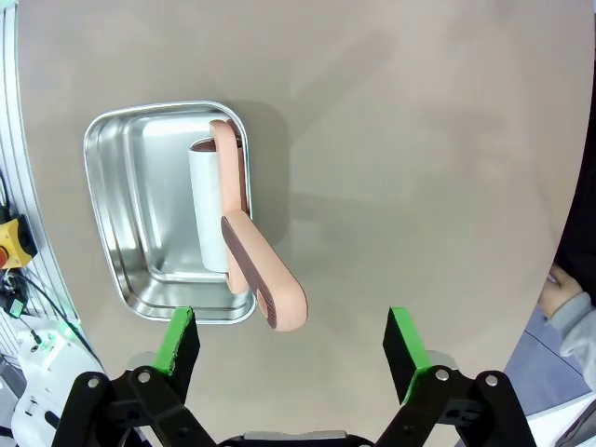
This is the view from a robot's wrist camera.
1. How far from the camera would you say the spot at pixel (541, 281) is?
13.7 inches
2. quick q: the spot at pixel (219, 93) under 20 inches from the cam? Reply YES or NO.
YES
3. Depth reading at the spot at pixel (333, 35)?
9.2 inches
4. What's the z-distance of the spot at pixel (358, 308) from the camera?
13.9 inches
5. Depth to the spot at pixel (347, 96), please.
10.1 inches
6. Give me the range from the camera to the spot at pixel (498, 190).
11.5 inches
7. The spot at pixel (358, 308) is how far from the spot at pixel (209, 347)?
7.1 inches
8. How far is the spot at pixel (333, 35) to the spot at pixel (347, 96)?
2.0 inches
